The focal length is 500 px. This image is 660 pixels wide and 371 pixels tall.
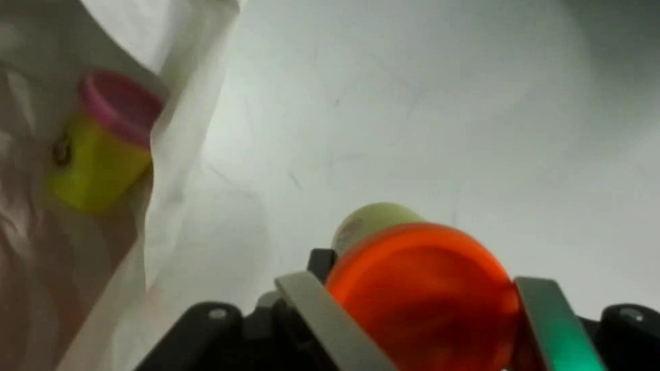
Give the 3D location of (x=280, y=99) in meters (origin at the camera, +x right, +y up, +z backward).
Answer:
(-0.026, 0.045, -0.259)

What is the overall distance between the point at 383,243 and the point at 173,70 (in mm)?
118

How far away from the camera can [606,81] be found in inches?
8.72

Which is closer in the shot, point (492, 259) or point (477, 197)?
point (492, 259)

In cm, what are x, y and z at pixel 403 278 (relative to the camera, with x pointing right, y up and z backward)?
(1.9, -2.4, -12.8)

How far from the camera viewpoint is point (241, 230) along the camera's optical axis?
26.3cm

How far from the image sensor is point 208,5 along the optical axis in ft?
0.601

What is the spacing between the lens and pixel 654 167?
0.706ft

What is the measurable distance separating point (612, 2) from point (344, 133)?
0.126 metres

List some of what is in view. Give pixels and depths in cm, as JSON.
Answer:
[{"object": "orange lid", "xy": [426, 309], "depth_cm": 12.9}]

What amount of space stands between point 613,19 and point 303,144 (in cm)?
14.5

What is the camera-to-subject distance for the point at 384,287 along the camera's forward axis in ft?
0.421

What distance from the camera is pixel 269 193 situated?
0.260m

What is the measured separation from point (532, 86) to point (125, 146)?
0.189m

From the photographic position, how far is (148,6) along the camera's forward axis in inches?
7.35

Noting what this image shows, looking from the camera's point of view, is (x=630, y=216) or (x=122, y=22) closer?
(x=122, y=22)

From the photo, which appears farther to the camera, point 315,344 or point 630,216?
point 630,216

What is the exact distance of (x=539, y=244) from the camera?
0.225 meters
